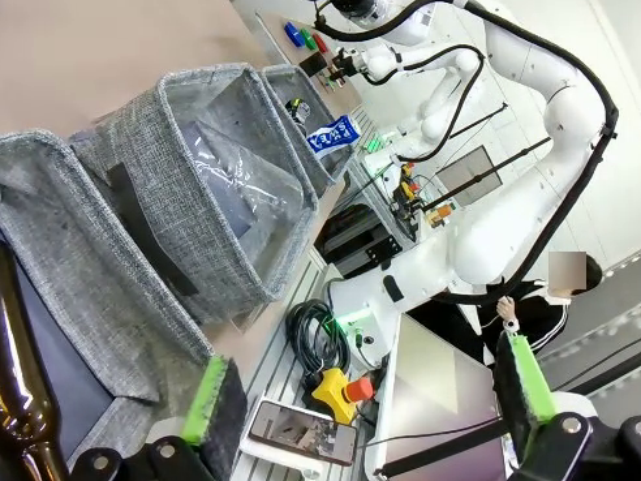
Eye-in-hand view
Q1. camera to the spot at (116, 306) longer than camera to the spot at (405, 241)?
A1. No

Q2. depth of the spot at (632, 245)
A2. 3.35 meters

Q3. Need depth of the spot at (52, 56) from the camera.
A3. 0.41 meters

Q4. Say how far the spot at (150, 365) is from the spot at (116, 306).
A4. 0.05 meters

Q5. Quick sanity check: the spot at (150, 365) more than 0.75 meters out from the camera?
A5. No

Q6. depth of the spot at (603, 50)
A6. 2.80 meters

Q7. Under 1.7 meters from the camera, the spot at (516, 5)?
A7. No

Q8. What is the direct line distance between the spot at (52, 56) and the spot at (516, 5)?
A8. 3.27 meters

